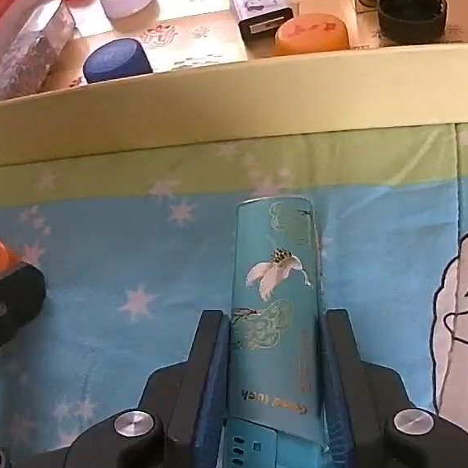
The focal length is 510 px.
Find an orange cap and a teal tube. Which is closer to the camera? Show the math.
Orange cap: at (312, 33), depth ≈ 19.4 cm
Teal tube: at (276, 457), depth ≈ 9.8 cm
Comparison: 9.8 < 19.4
Closer: teal tube
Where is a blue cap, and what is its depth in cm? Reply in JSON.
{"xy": [115, 59], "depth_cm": 20.8}
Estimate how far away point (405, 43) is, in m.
0.20
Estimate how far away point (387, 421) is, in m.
0.08
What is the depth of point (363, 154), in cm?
16.7
